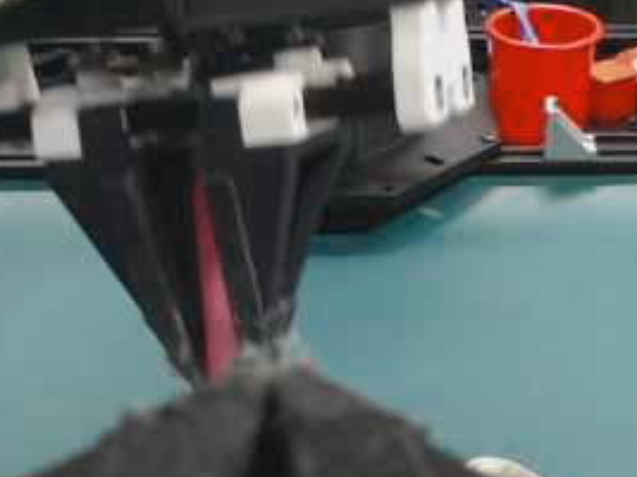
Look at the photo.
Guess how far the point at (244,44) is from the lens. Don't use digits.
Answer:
Three hundred eighty millimetres
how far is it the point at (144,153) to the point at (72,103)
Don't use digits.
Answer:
Twenty-two millimetres
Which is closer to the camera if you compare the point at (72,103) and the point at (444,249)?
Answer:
The point at (72,103)
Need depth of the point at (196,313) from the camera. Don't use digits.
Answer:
Three hundred ninety-eight millimetres
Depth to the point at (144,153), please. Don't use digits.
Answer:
Three hundred seventy-six millimetres
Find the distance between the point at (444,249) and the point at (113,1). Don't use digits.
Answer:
Four hundred four millimetres
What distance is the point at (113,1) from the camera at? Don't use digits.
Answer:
Three hundred sixty-one millimetres
